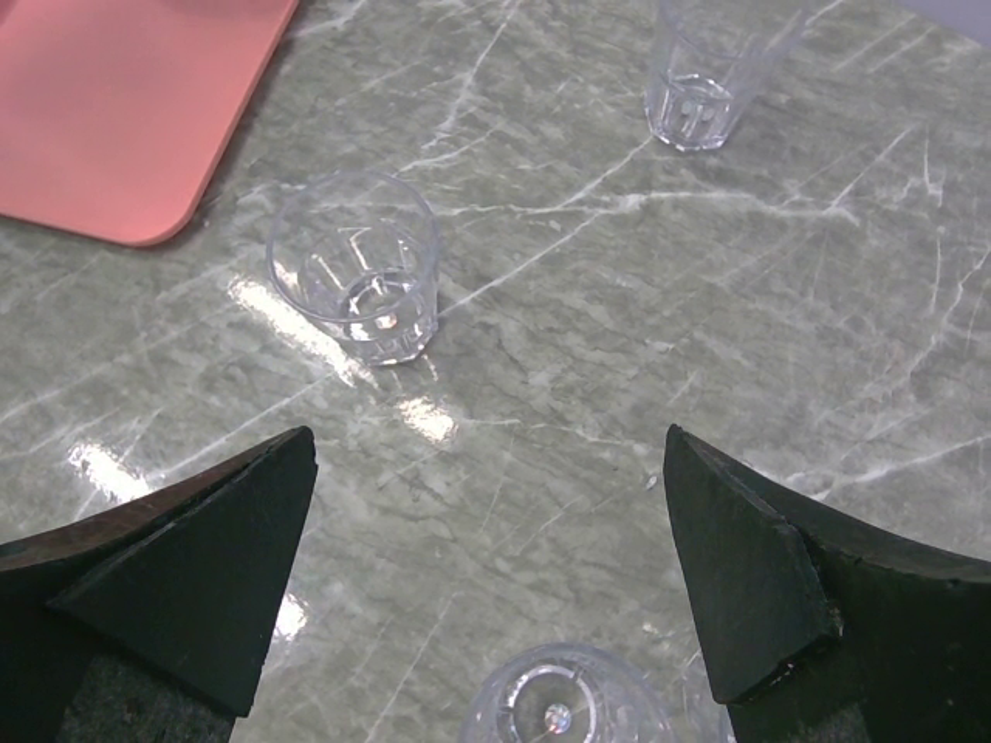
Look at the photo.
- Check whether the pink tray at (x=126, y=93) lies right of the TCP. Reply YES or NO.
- NO.
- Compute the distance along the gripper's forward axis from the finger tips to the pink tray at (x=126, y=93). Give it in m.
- ~0.346 metres.
